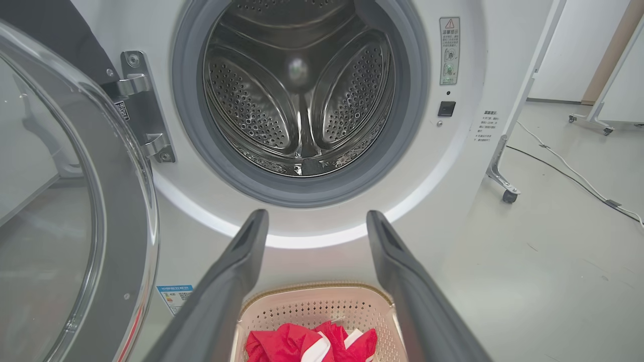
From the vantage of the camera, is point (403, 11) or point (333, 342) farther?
point (333, 342)

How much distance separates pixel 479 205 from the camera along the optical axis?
939 millimetres

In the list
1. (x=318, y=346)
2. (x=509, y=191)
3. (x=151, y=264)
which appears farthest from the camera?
(x=509, y=191)

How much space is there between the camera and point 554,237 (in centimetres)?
80.3

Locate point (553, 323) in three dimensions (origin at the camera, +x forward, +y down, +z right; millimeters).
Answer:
(544, 299, 534)

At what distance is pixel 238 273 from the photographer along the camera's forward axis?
75 millimetres

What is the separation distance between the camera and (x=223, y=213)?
1.263 ft

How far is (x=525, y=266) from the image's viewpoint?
0.692m

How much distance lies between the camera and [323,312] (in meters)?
0.475

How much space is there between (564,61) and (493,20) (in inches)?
129.77

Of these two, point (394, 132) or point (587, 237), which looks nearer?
point (394, 132)

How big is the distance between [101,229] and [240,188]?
173 mm

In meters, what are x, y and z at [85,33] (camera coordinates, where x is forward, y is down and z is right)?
(0.198, -0.138, -0.204)

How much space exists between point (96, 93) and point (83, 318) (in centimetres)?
18.4

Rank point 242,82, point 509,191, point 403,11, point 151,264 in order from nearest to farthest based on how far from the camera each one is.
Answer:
1. point 151,264
2. point 403,11
3. point 242,82
4. point 509,191

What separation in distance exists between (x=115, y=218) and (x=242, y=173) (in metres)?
0.164

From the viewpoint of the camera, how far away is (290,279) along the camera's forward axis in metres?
0.455

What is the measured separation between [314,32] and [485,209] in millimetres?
845

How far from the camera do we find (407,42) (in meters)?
0.278

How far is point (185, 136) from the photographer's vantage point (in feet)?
1.045

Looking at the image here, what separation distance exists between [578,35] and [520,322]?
320.5 centimetres

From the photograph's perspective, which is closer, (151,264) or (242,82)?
(151,264)

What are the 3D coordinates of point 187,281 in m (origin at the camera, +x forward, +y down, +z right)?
(0.434, 0.155, -0.239)
